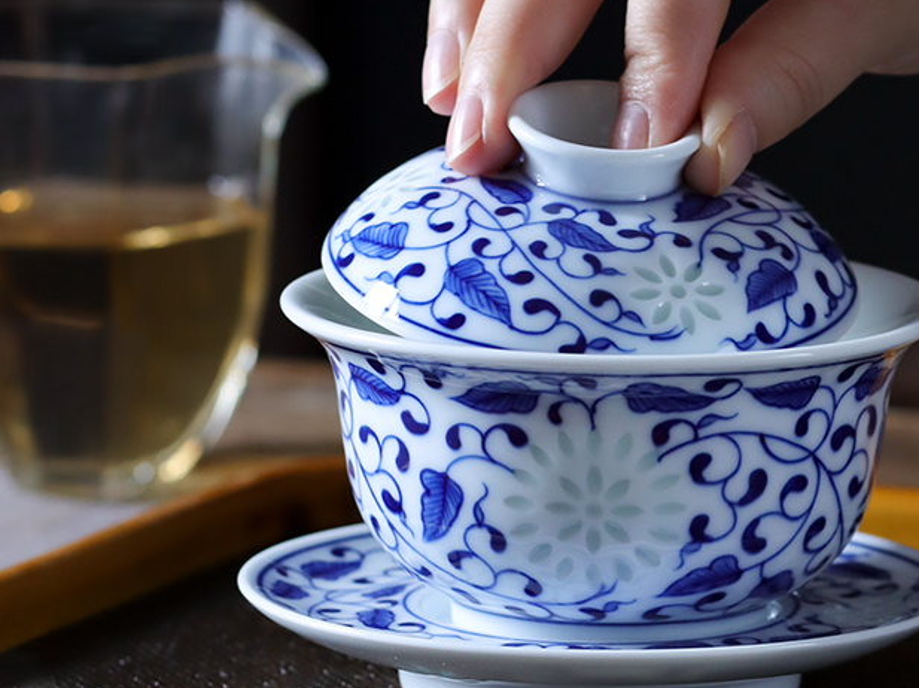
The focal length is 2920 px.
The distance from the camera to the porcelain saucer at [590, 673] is 43 centimeters.
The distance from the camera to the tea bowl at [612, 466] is 43 centimeters.
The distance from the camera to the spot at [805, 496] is 45 centimeters.
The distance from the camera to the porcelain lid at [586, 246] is 44 centimeters.
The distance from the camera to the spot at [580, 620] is 45 centimeters.
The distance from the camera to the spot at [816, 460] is 45 centimeters.
